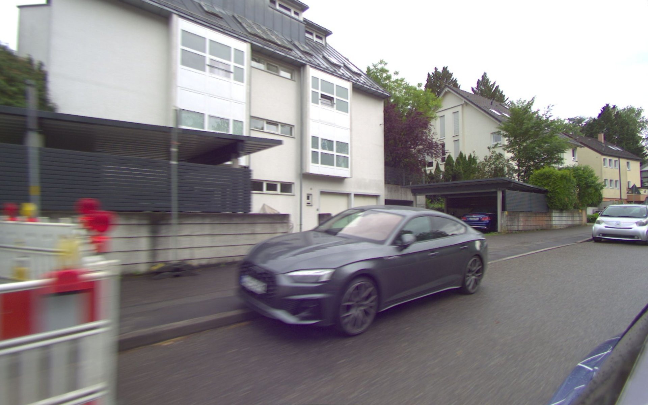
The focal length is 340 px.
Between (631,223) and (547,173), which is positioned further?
(547,173)

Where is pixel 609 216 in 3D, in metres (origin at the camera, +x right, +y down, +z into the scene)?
(11.42, 0.68, 13.23)

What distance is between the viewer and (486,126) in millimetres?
30962

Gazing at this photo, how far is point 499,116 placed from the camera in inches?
1157

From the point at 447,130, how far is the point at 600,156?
25.4m

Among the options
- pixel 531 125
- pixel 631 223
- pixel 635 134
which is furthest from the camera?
pixel 635 134

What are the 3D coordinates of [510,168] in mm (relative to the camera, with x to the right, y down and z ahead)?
(13741, -2071, 24109)

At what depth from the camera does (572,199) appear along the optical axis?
19.5 m

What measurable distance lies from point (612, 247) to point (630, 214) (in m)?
3.20

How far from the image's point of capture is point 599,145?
44822 millimetres

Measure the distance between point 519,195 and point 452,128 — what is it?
60.3ft

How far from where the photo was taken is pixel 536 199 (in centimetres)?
1809

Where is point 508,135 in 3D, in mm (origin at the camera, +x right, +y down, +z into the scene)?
(13754, -4416, 24432)

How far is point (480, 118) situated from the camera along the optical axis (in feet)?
103

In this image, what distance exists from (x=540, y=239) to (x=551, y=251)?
11.6 feet

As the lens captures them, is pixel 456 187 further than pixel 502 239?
Yes

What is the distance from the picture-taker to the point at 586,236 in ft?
45.6

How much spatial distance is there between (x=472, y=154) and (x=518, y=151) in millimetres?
5569

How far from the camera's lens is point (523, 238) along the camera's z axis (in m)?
13.6

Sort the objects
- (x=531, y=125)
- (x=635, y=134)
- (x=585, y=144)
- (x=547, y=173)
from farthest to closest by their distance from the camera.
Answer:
(x=635, y=134) → (x=585, y=144) → (x=531, y=125) → (x=547, y=173)

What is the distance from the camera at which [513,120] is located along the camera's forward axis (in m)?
23.8

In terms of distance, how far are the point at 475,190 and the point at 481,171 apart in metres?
10.8

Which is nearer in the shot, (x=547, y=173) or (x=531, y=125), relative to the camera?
(x=547, y=173)
